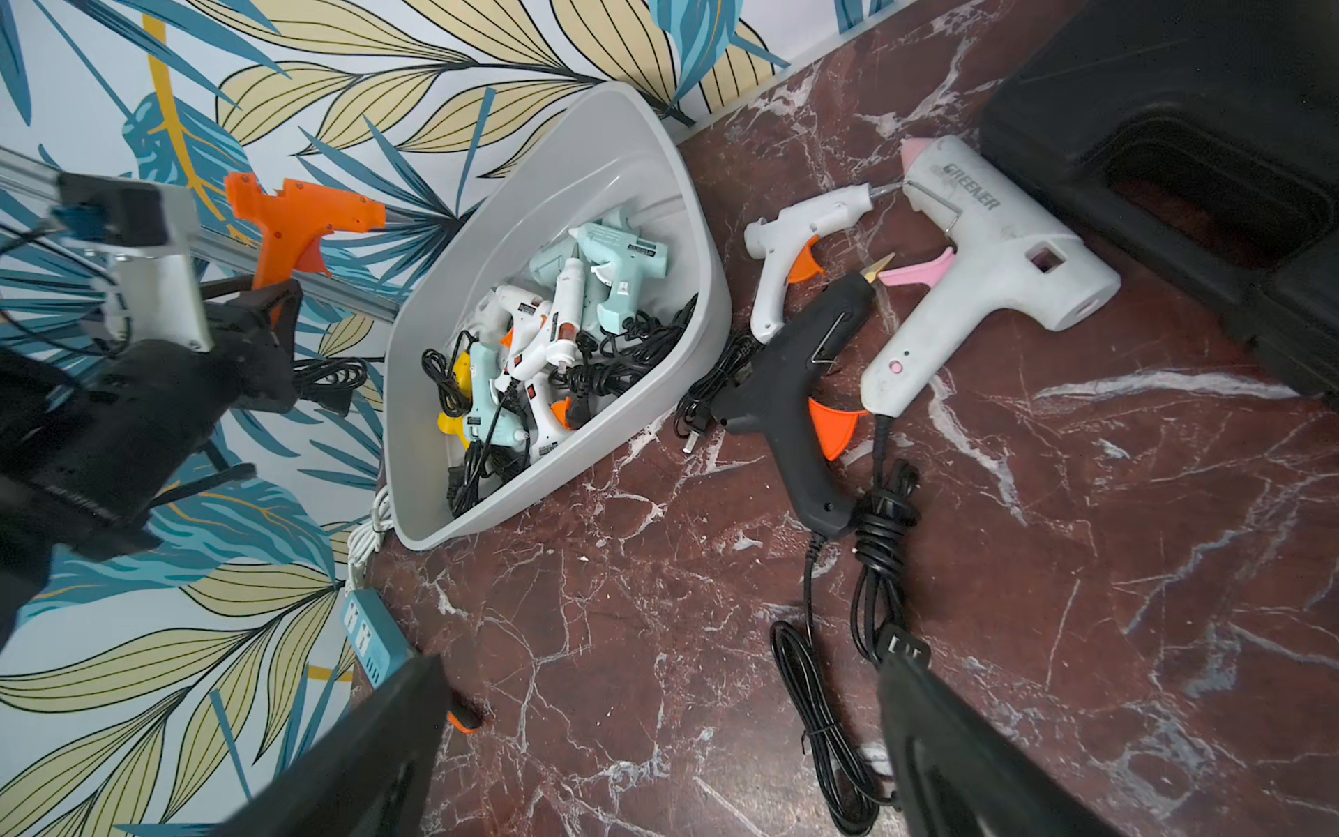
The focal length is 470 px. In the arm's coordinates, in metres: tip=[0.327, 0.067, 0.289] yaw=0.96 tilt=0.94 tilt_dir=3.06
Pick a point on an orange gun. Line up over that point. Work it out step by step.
Orange gun: pixel (298, 217)
Spot straight below the gripper: (892, 611)
Gap right in the picture ~ -0.355 m
Gap up in the picture ~ 0.269 m
Picture right, in the arm's axes = (cos(yaw), sin(yaw)) = (cos(0.96), sin(0.96)) = (0.574, 0.819)
Picture up, in the arm's axes = (-sin(yaw), cos(yaw)) = (-0.819, 0.574)
Move = gap right * picture right + gap up * picture up = -0.355 * (0.574, 0.819) + 0.269 * (-0.819, 0.574) = (-0.424, -0.136) m
Target = tip + move = (0.327, 0.067) + (-0.424, -0.136) = (-0.097, -0.069) m
Length of the move = sqrt((-0.424)**2 + (-0.136)**2) = 0.445 m
Lined up before the move (within 0.02 m)? 0.445 >= 0.02, so no
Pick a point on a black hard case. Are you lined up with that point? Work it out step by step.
Black hard case: pixel (1194, 145)
Spot straight below the gripper: (892, 611)
Gap right in the picture ~ 0.173 m
Gap up in the picture ~ 0.210 m
Picture right, in the arm's axes = (cos(yaw), sin(yaw)) = (cos(0.96), sin(0.96)) = (0.574, 0.819)
Picture up, in the arm's axes = (-sin(yaw), cos(yaw)) = (-0.819, 0.574)
Move = gap right * picture right + gap up * picture up = 0.173 * (0.574, 0.819) + 0.210 * (-0.819, 0.574) = (-0.073, 0.262) m
Target = tip + move = (0.327, 0.067) + (-0.073, 0.262) = (0.254, 0.329) m
Length of the move = sqrt((-0.073)**2 + 0.262**2) = 0.272 m
Lined up (within 0.02 m)? 0.272 >= 0.02, so no
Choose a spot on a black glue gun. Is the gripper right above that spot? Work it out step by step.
Black glue gun: pixel (797, 376)
Spot straight below the gripper: (892, 611)
Gap right in the picture ~ -0.042 m
Gap up in the picture ~ 0.152 m
Picture right, in the arm's axes = (cos(yaw), sin(yaw)) = (cos(0.96), sin(0.96)) = (0.574, 0.819)
Picture up, in the arm's axes = (-sin(yaw), cos(yaw)) = (-0.819, 0.574)
Move = gap right * picture right + gap up * picture up = -0.042 * (0.574, 0.819) + 0.152 * (-0.819, 0.574) = (-0.149, 0.053) m
Target = tip + move = (0.327, 0.067) + (-0.149, 0.053) = (0.178, 0.120) m
Length of the move = sqrt((-0.149)**2 + 0.053**2) = 0.158 m
Lined up (within 0.02 m)? 0.158 >= 0.02, so no
